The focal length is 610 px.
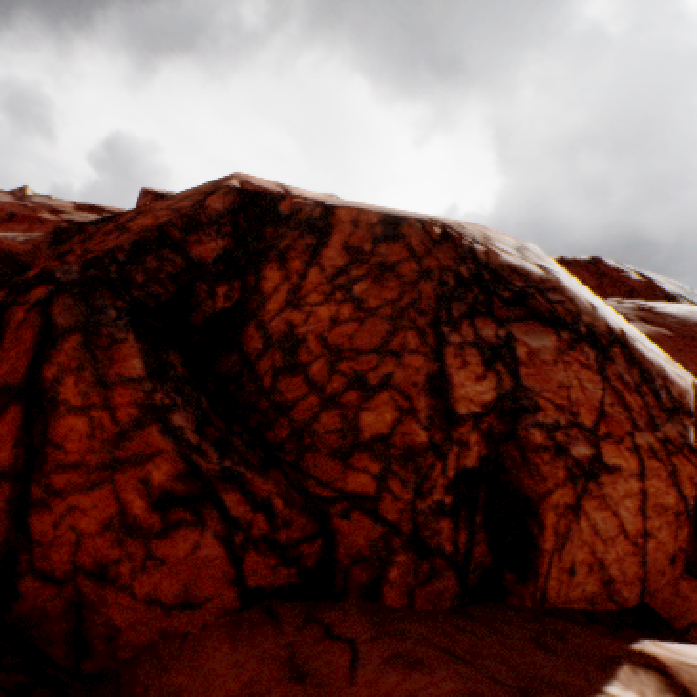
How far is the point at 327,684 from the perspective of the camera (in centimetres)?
611

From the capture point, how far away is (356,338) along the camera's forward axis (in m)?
8.82

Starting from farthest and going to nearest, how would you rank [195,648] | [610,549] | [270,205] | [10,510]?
[270,205] > [610,549] > [10,510] > [195,648]

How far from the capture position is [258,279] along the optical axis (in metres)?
9.69

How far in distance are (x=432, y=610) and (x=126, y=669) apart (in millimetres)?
3776

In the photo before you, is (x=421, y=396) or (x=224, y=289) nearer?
(x=421, y=396)

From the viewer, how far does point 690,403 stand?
1101 centimetres

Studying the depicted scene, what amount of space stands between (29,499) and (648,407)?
9.43 metres

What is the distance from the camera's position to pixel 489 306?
9.36 meters

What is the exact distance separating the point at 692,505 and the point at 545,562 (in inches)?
142

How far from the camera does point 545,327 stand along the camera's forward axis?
9.68m

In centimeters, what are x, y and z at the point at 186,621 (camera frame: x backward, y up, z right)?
(-708, -331, -198)

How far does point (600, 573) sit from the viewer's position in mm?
9205

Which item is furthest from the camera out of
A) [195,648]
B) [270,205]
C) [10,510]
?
[270,205]

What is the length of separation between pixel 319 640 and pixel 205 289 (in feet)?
17.6

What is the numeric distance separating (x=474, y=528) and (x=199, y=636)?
379 centimetres

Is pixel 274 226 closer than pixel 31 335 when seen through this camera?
No

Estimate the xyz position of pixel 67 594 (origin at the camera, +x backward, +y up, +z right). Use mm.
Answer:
(-7177, -3095, -3536)

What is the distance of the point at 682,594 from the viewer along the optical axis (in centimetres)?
1028

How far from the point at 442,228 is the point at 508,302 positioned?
160cm

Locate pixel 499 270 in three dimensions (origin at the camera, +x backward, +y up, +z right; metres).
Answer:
(-9.83, 1.19, 2.25)

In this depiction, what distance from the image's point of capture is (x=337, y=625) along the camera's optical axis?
6950 millimetres

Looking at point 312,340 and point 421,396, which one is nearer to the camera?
point 421,396
